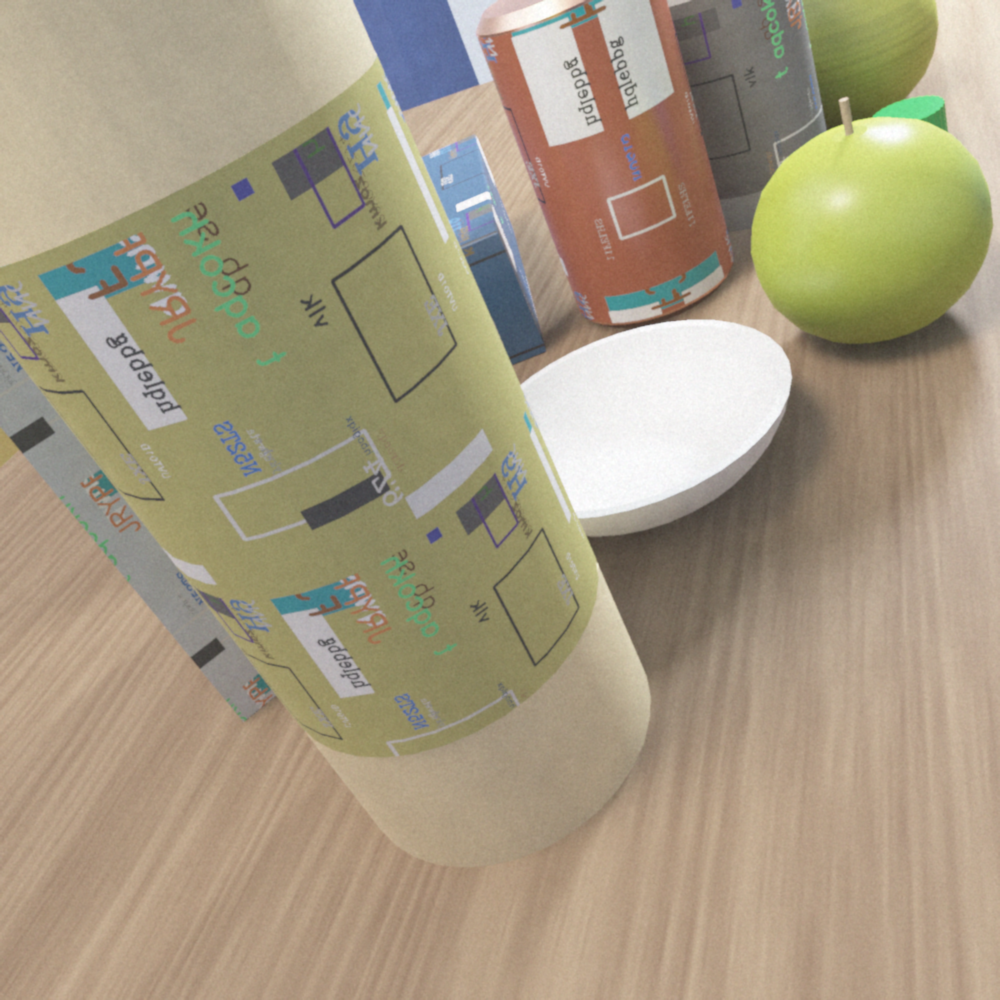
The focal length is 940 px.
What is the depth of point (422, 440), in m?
0.153
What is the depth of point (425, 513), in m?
0.157
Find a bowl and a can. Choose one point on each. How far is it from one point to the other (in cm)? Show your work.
Bowl: at (658, 419), depth ~ 30.9 cm
Can: at (611, 152), depth ~ 32.8 cm
Difference in the image plane ~ 9.5 cm
Depth difference = 32.8 - 30.9 = 1.9 cm
Distance = sqrt(difference in the image plane**2 + depth difference**2) = sqrt(9.5**2 + 1.9**2) = 9.7 cm
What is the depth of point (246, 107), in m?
0.123
